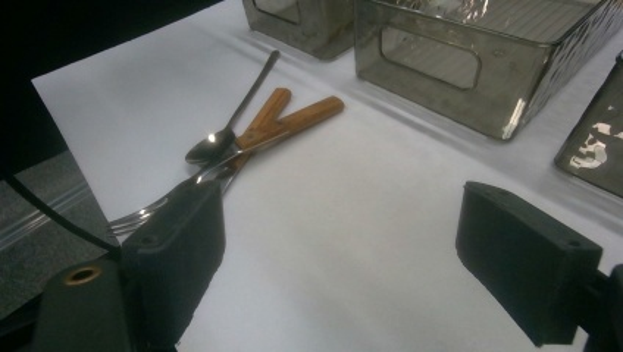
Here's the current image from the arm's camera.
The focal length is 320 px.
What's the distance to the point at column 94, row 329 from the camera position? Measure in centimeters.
Approximately 5 cm.
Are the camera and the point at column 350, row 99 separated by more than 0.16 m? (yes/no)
yes
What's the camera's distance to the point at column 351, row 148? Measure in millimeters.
The depth is 248 mm.
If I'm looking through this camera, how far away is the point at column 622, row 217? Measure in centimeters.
The point at column 622, row 217 sits about 18 cm away.
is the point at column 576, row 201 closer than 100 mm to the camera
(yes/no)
no
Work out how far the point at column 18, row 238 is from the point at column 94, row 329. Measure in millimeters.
Roughly 1428 mm.
